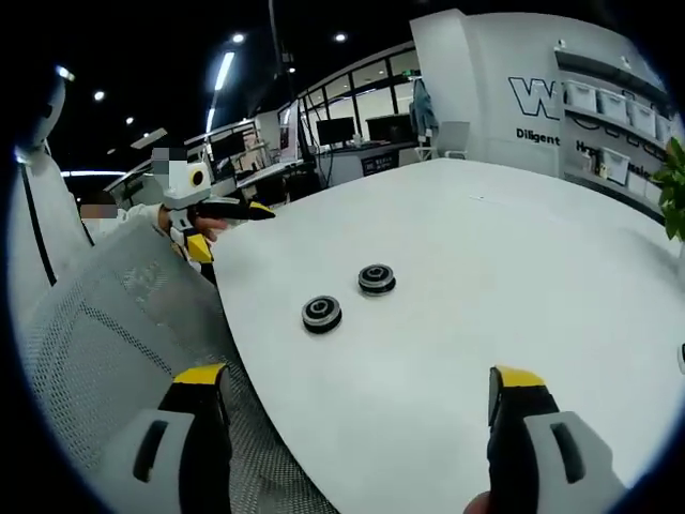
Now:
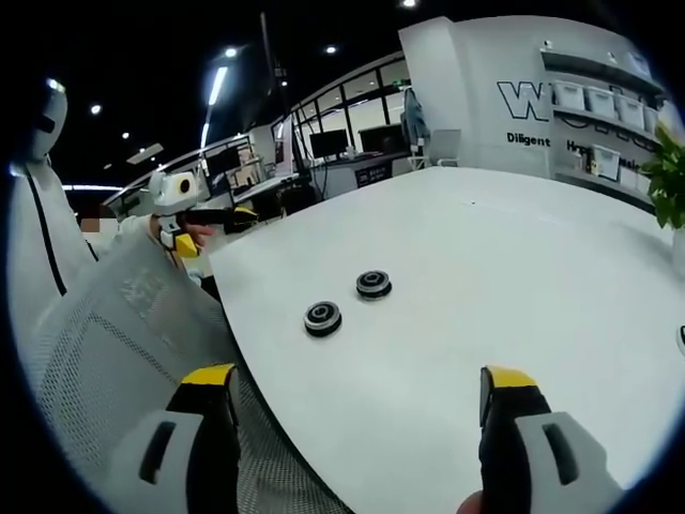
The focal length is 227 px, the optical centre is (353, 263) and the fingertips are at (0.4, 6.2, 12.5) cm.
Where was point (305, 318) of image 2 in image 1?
[303, 313]
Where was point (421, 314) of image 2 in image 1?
[425, 312]
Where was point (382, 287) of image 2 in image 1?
[386, 282]
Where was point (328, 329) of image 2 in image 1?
[328, 325]
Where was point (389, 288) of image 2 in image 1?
[393, 284]
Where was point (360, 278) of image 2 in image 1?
[362, 272]
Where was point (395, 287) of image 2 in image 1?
[398, 282]
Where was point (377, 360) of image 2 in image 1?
[378, 360]
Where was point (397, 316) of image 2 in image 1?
[400, 312]
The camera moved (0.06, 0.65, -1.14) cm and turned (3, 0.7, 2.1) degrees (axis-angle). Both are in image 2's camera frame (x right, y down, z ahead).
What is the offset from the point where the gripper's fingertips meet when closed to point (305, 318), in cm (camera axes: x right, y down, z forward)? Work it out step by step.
In image 1: (303, 313)
Lens distortion: too large to triangulate
Depth by eye ~ 24.4 cm
Right of the camera ~ -5.3 cm
Down from the camera ~ 6.1 cm
Offset = (right, down, depth) - fingertips = (-5.3, 6.1, 24.4) - (0.4, 6.2, 12.5) = (-5.7, -0.1, 11.9) cm
Is that point where the fingertips would close? no
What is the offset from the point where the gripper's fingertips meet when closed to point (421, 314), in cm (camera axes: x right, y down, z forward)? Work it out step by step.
In image 1: (425, 312)
Lens distortion: small
Without the rotation = (425, 312) rotated by (-3, -0.7, -2.1) degrees = (425, 322)
Shift in y = 322 - 314 = 8 px, too small to triangulate
Depth by eye ~ 23.9 cm
Right of the camera ~ 7.5 cm
Down from the camera ~ 5.6 cm
Offset = (right, down, depth) - fingertips = (7.5, 5.6, 23.9) - (0.4, 6.2, 12.5) = (7.1, -0.6, 11.4) cm
Is that point where the fingertips would close? no
